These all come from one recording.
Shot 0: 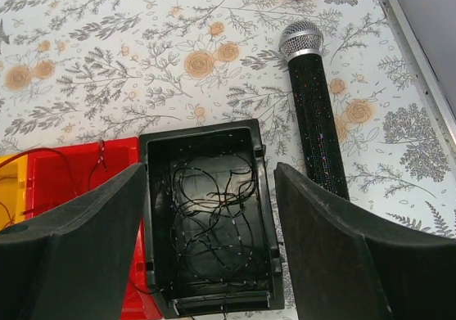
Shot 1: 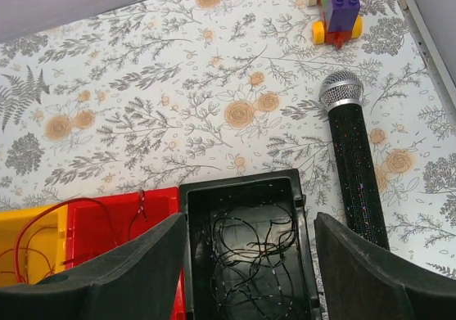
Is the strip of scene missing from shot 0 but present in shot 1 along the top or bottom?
Top.

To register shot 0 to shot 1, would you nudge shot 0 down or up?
Down.

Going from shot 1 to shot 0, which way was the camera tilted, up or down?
Down.

